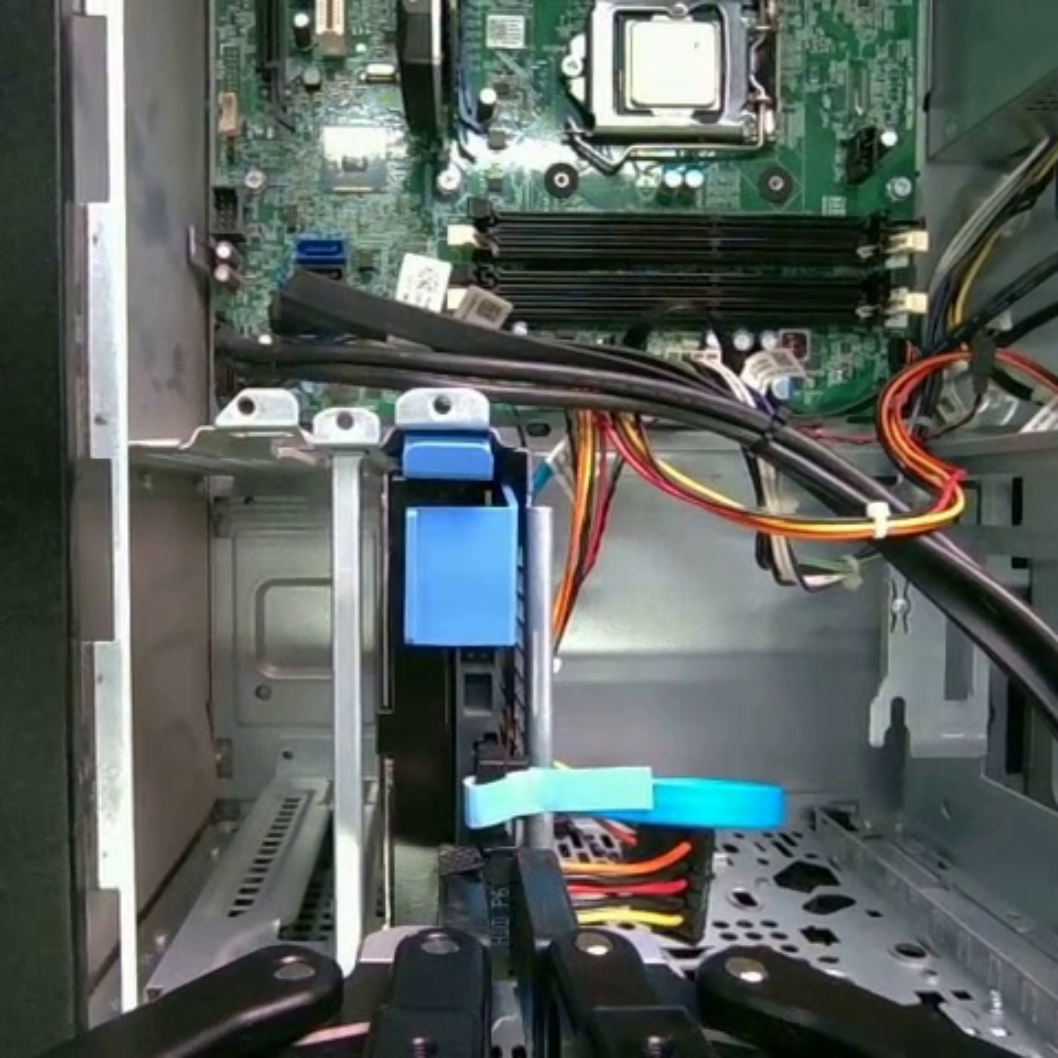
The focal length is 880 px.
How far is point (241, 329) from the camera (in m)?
0.296
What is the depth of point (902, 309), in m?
0.286
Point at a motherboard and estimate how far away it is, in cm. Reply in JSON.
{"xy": [552, 166], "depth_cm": 29.8}
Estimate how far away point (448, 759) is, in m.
0.168
